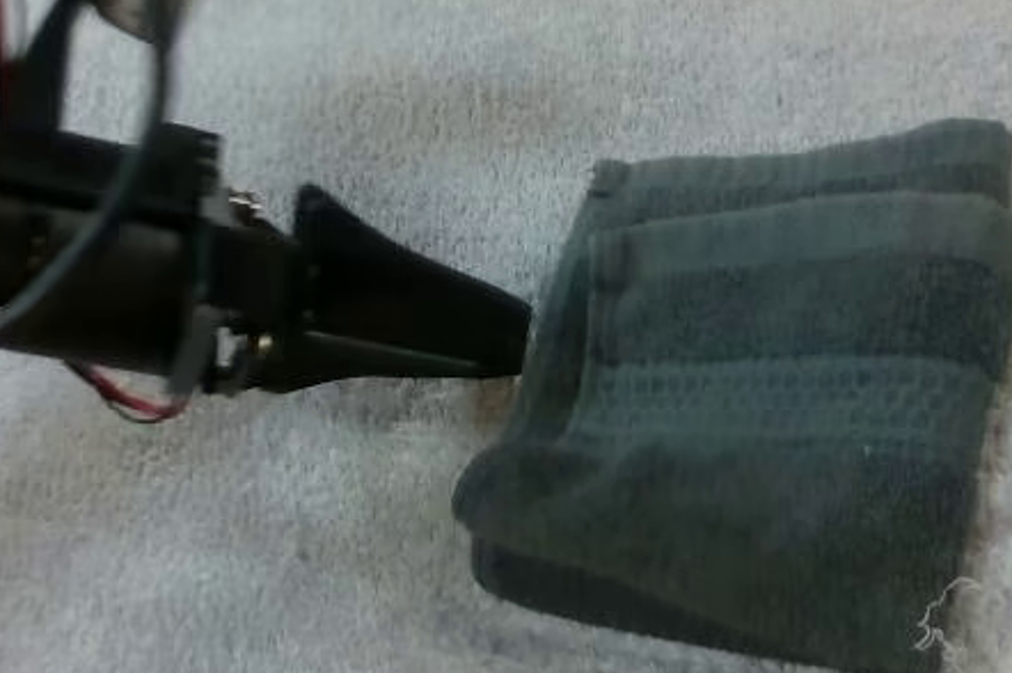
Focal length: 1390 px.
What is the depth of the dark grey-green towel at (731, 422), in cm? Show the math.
Actual size ≈ 13.2 cm
Edge pixels: (690, 614), (778, 204)
Size in the image = √((778 − 690)² + (614 − 204)²) = 419 px
Distance from the camera = focal length × actual size / size in the image = 1390 × 13.2 / 419 = 43.8 cm
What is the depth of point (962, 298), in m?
0.388
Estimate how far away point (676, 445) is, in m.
0.414
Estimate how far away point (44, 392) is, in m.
0.564
